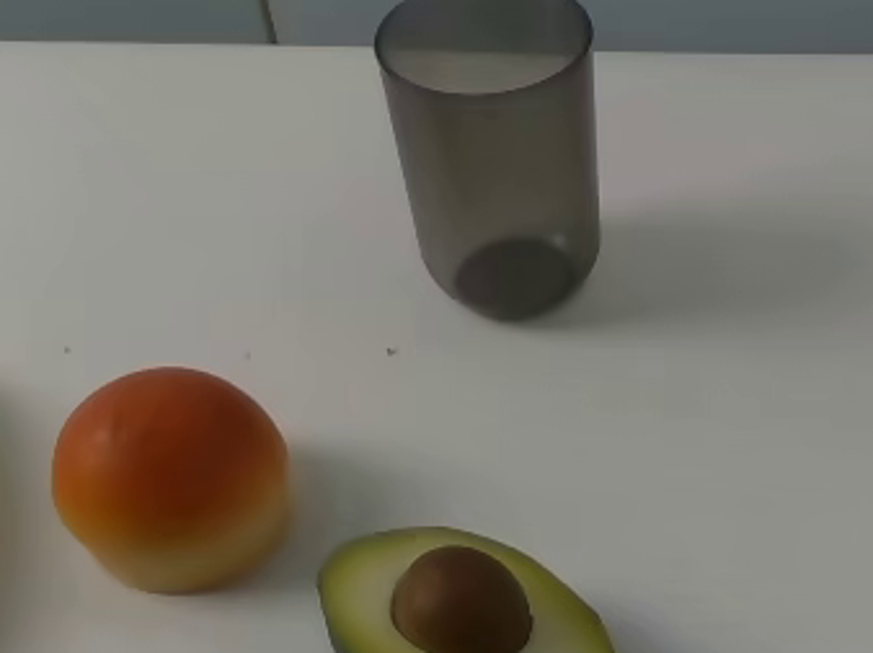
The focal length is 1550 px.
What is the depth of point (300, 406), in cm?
53.2
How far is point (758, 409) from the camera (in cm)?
52.4
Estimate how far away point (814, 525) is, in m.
0.488
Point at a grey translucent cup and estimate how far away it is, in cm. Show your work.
Pixel: (489, 145)
Edges: (399, 153), (596, 146)
Size in the image = √((596 − 399)² + (153 − 146)²) = 197 px
True size ≈ 6.6 cm
Depth = focal length × true size ÷ size in the image = 1550 × 6.6 ÷ 197 = 51.9 cm
